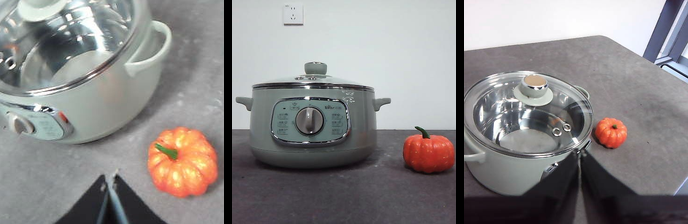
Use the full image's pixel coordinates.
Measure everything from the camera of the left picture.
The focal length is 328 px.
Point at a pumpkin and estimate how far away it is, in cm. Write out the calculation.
Pixel: (181, 162)
Edges: (147, 162), (217, 162)
Span in pixels = 217 - 147 = 70 px
True span ≈ 7.8 cm
Distance from the camera = focal length * true span / span in pixels = 328 * 7.8 / 70 = 36.5 cm
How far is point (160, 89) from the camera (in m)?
0.49
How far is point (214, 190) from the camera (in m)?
0.39
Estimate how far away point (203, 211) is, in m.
0.38
